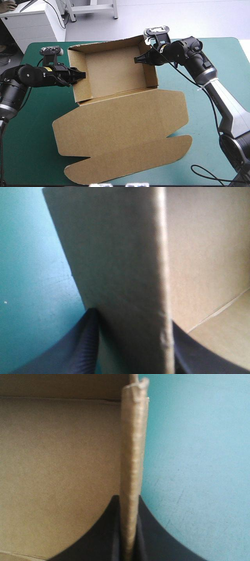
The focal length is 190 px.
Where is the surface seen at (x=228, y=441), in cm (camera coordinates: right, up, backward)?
(19.0, 3.1, -35.7)

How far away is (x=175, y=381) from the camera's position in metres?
0.425

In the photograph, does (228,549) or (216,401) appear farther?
(216,401)

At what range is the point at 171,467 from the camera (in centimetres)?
35.6

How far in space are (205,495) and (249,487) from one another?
7.1cm

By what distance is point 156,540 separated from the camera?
7.3 centimetres

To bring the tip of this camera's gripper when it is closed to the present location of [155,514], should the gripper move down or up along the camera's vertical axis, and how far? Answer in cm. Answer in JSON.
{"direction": "down", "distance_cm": 6.4}

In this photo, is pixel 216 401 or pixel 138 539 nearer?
pixel 138 539

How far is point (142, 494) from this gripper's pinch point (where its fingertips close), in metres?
0.228

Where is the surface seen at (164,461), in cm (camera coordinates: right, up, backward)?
(7.5, -0.6, -36.2)

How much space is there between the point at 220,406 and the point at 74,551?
40.5 centimetres

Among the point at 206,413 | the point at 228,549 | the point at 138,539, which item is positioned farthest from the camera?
the point at 206,413

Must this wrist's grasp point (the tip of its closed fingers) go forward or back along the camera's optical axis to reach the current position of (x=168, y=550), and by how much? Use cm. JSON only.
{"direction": "back", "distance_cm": 5.7}

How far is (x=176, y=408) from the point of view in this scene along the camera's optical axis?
0.399 meters

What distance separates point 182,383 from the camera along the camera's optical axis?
1.380ft

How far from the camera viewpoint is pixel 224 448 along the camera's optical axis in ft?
1.162

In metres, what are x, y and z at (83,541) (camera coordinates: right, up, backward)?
(-0.015, -0.031, -0.071)

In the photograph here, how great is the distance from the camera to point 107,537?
0.074 meters

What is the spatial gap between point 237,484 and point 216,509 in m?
0.055

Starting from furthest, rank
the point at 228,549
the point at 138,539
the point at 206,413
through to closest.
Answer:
the point at 206,413 > the point at 228,549 > the point at 138,539

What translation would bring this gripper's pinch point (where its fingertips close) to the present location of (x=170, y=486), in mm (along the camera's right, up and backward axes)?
(80, -18, -221)

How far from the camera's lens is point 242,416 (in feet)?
1.217

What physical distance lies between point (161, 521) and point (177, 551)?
275mm

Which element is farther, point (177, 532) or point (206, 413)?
point (206, 413)

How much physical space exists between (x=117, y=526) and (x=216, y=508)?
0.939ft

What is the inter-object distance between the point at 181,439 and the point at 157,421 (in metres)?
0.062

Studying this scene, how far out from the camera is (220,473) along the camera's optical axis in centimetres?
33.9
